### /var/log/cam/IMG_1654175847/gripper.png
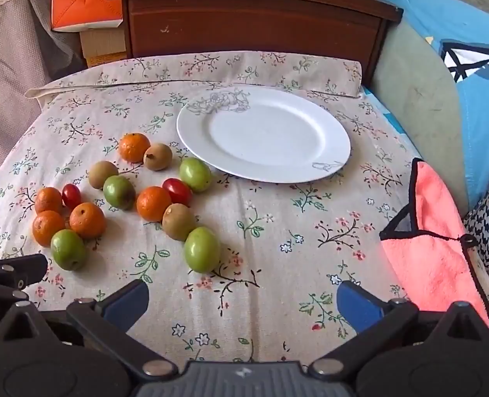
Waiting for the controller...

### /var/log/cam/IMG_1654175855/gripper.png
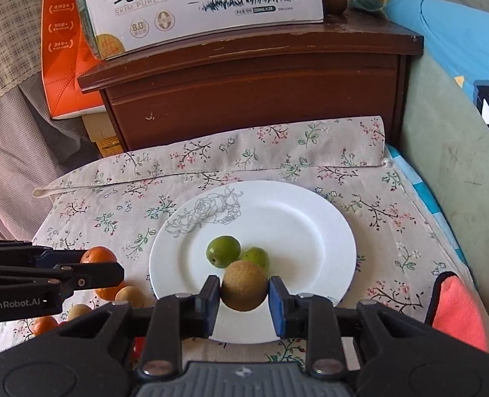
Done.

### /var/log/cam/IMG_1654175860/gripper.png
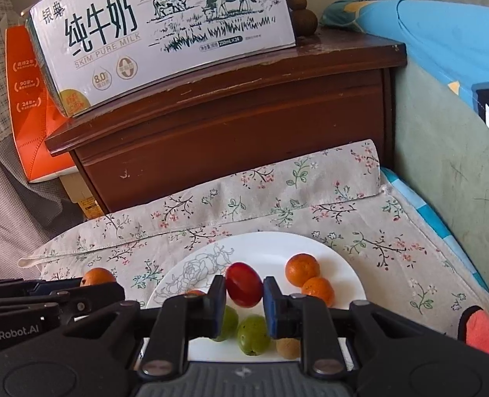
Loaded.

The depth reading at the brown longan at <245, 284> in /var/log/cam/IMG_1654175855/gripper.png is 13 cm.
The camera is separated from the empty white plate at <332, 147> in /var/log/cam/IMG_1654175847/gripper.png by 32 cm.
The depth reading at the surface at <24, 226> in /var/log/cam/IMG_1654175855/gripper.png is 56 cm.
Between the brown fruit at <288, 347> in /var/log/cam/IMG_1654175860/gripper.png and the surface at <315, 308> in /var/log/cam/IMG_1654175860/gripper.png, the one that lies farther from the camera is the brown fruit at <288, 347> in /var/log/cam/IMG_1654175860/gripper.png.
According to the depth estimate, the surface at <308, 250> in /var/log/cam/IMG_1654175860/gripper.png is 29 cm from the camera.
